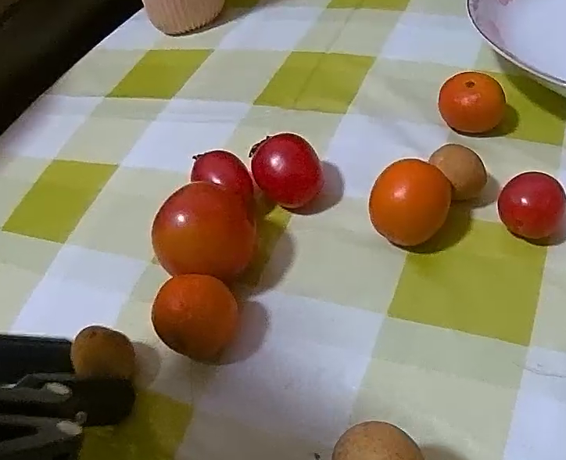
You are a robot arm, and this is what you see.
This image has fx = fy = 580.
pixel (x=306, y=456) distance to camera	0.192m
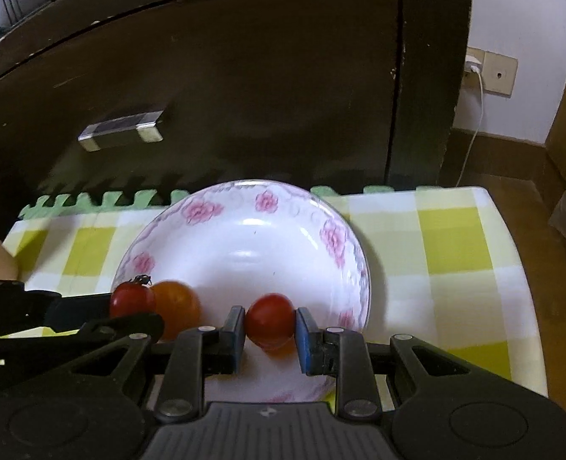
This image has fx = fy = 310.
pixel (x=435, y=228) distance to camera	0.234m
